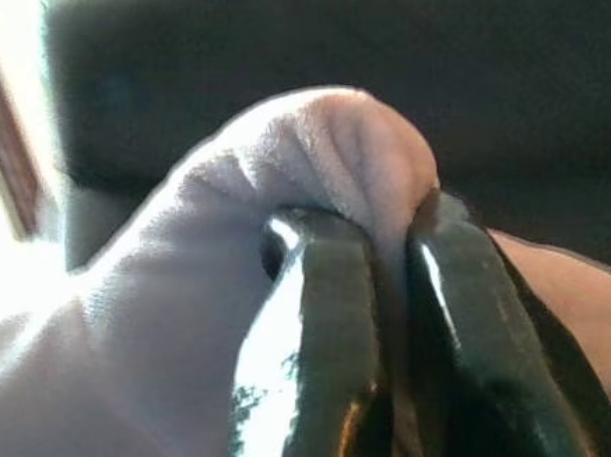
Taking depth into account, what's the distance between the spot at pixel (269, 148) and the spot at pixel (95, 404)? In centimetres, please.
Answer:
From the spot at pixel (269, 148) to the spot at pixel (95, 404) it is 5.6 cm.
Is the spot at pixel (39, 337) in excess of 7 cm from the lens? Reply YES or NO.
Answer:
YES
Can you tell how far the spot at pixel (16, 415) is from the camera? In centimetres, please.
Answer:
Seen from the camera, the spot at pixel (16, 415) lies at a depth of 10.4 cm.
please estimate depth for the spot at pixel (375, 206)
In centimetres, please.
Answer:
In this image, the depth of the spot at pixel (375, 206) is roughly 8.4 cm.
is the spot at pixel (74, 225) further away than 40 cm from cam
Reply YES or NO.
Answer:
YES
